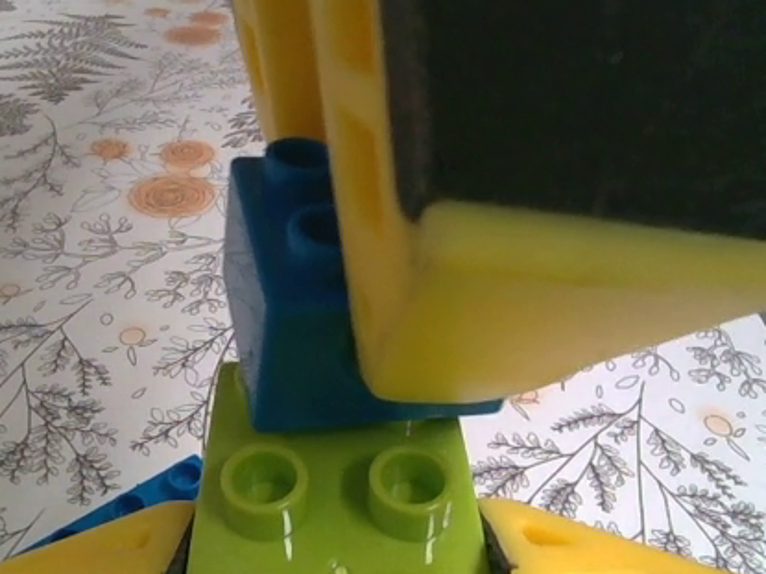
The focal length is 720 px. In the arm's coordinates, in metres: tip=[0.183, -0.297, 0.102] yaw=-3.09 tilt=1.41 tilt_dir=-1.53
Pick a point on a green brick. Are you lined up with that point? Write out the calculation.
Green brick: at (336, 526)
Spot straight below the gripper: (333, 537)
Gap right in the picture ≈ -0.001 m
Gap up in the picture ≈ -0.010 m
Picture right, in the arm's axes = (cos(yaw), sin(yaw)) = (cos(-3.09), sin(-3.09)) = (-0.999, -0.052)
Picture up, in the arm's axes = (-sin(yaw), cos(yaw)) = (0.052, -0.999)
Move = gap right × picture right + gap up × picture up = -0.001 × (-0.999, -0.052) + (-0.010) × (0.052, -0.999) = (0.000, 0.010) m
Target = tip + move = (0.183, -0.297) + (0.000, 0.010) = (0.183, -0.287) m
Distance to move = √(0.000² + 0.010²) = 0.010 m
Lined up (within 0.02 m)? 0.010 < 0.02, so yes
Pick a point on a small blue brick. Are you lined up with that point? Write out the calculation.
Small blue brick: at (283, 250)
Spot straight below the gripper: (333, 537)
Gap right in the picture ≈ -0.008 m
Gap up in the picture ≈ 0.007 m
Picture right, in the arm's axes = (cos(yaw), sin(yaw)) = (cos(-3.09), sin(-3.09)) = (-0.999, -0.052)
Picture up, in the arm's axes = (-sin(yaw), cos(yaw)) = (0.052, -0.999)
Move = gap right × picture right + gap up × picture up = -0.008 × (-0.999, -0.052) + 0.007 × (0.052, -0.999) = (0.008, -0.007) m
Target = tip + move = (0.183, -0.297) + (0.008, -0.007) = (0.191, -0.304) m
Distance to move = √(0.008² + (-0.007)²) = 0.011 m
Lined up (within 0.02 m)? 0.011 < 0.02, so yes
